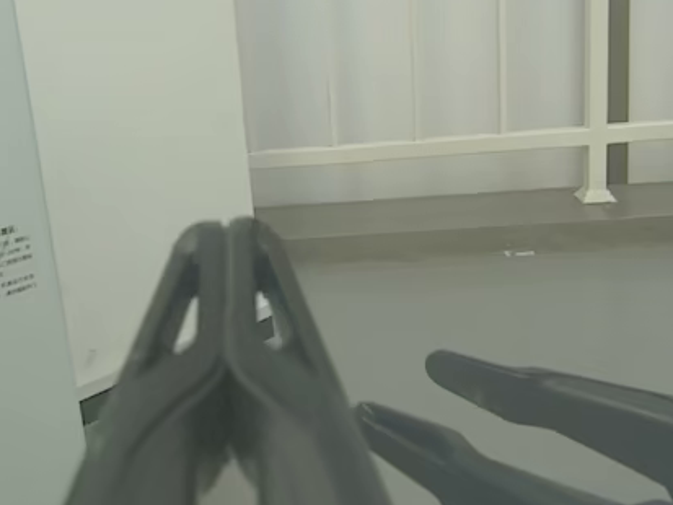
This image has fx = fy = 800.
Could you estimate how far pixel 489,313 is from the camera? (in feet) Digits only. 5
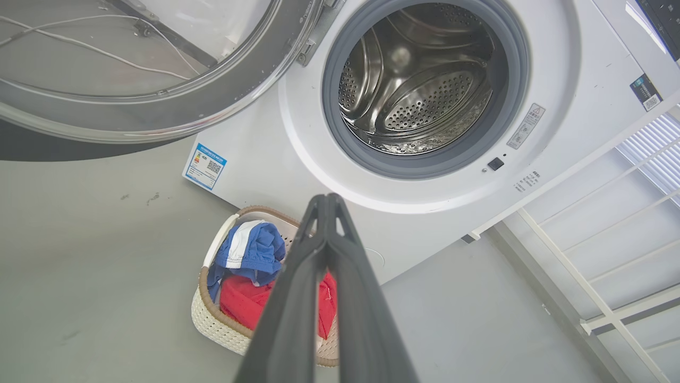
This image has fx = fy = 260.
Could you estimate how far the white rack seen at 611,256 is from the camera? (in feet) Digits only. 5
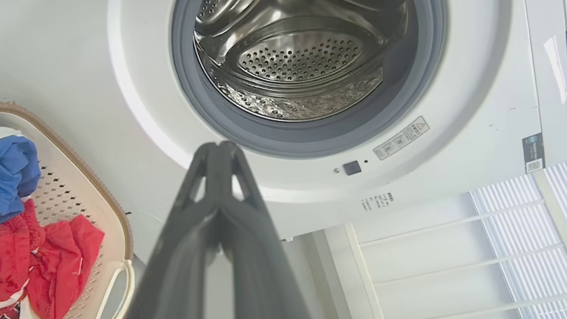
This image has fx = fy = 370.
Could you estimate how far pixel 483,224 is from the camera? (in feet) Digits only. 6
